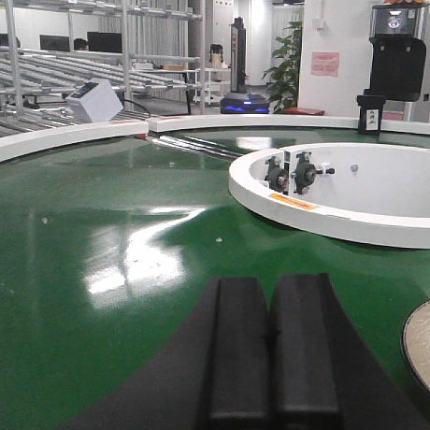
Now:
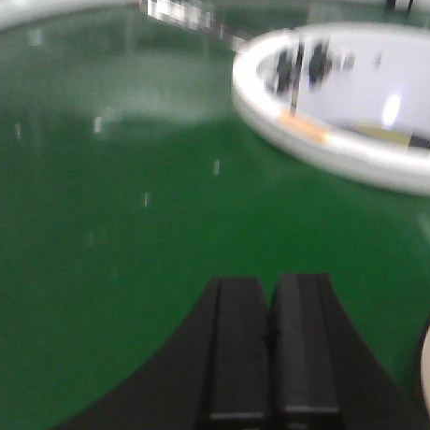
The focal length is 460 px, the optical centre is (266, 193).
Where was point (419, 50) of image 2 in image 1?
[390, 155]
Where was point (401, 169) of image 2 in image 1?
[379, 226]
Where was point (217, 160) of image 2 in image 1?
[219, 233]
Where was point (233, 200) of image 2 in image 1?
[235, 258]
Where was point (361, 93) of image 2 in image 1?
[345, 196]
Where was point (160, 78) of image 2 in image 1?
[167, 183]
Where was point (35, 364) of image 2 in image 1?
[67, 373]
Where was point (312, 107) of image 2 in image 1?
hidden
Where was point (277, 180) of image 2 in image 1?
[272, 244]
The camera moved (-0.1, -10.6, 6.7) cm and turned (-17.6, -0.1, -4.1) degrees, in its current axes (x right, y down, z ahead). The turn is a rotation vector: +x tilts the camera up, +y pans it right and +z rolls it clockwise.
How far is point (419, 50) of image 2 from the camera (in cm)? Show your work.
Match in image 1: (390, 155)
Lens distortion: small
Corrected for the turn = (390, 155) rotated by (17.6, 0.1, 4.1) degrees = (408, 14)
Parallax in y = 14 − 50 = -36 px
Pixels from centre = 14 − 193 = -179 px
Depth = (focal length × move down − pixels from centre × move ahead) ÷ parallax = (460 × (-10.6) − (-179) × 6.7) ÷ (-36) = (-4876 − (-1199.3)) ÷ (-36) = -3676.7 ÷ (-36) = 102.1 cm
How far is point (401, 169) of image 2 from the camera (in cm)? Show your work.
Match in image 1: (379, 226)
Lens distortion: small
Corrected for the turn = (379, 226) rotated by (17.6, 0.1, 4.1) degrees = (385, 91)
Parallax in y = 91 − 169 = -78 px
Pixels from centre = 91 − 193 = -102 px
Depth = (focal length × move down − pixels from centre × move ahead) ÷ parallax = (460 × (-10.6) − (-102) × 6.7) ÷ (-78) = (-4876 − (-683.4)) ÷ (-78) = -4192.6 ÷ (-78) = 53.8 cm
